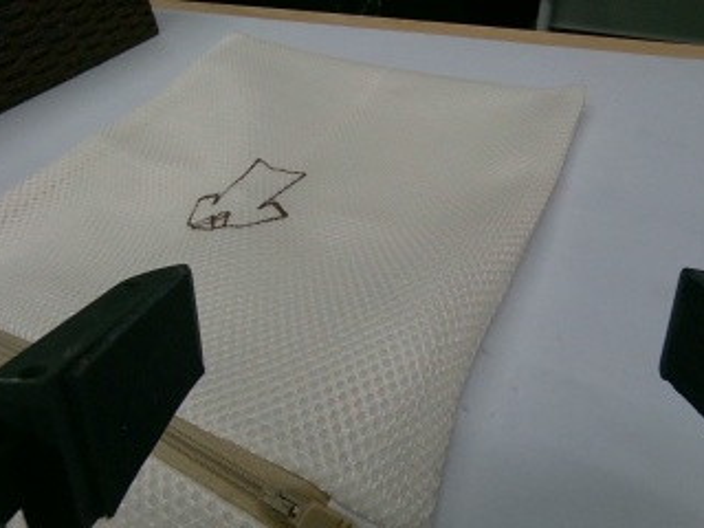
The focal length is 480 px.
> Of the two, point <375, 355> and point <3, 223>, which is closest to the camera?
point <375, 355>
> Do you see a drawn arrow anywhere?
yep
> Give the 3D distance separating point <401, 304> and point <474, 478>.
0.076 meters
